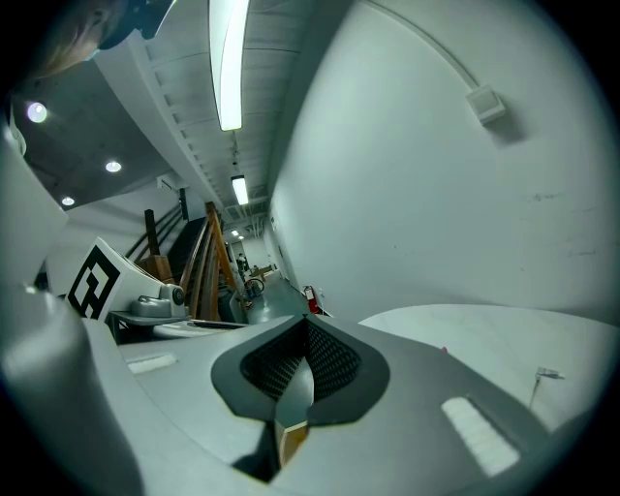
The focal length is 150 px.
The estimated depth of the spot at (325, 262) from the camera is 56.3 inches.
The depth of the spot at (301, 212) is 63.7 inches.
From the lens, the spot at (416, 325) is about 15.0 inches away.
The distance from the camera to the spot at (369, 304) comes out to 36.4 inches.
The depth of the spot at (225, 170) is 81.7 inches.
Straight-line distance, the spot at (225, 170) to the spot at (416, 325): 111.1 inches.
The spot at (212, 123) lies at roughly 44.9 inches from the camera.
Measured from the camera, the spot at (324, 212) is 46.0 inches away.
